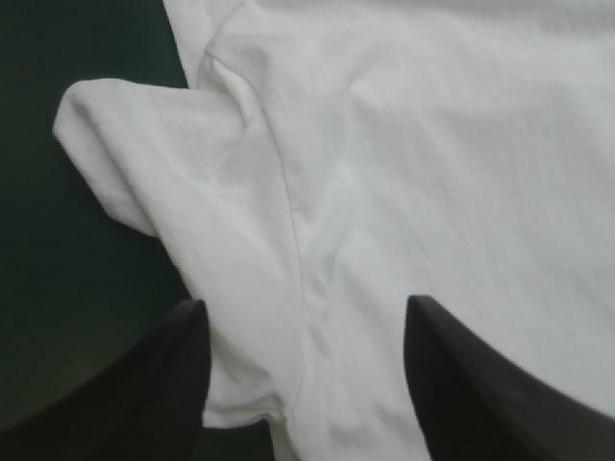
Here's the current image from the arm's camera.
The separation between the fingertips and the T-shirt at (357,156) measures 140 mm.
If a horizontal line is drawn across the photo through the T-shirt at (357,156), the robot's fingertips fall below it.
